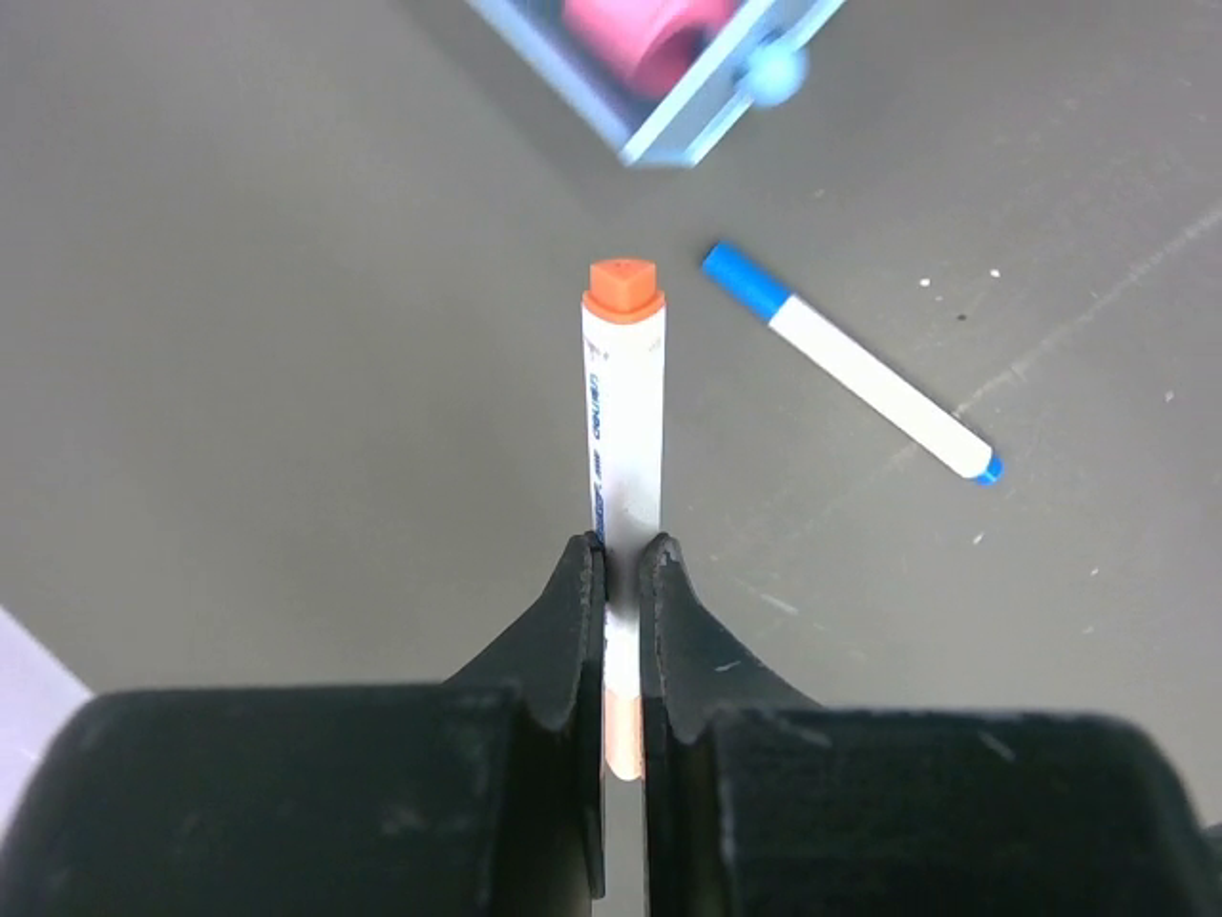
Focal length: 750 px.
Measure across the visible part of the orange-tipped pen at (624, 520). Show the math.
Actual span ≈ 1.2 cm
Edges: (592, 520), (659, 520)
Apparent span = 659 - 592 = 67 px
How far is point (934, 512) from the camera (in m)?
0.266
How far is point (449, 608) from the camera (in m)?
0.332
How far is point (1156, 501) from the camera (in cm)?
24.7
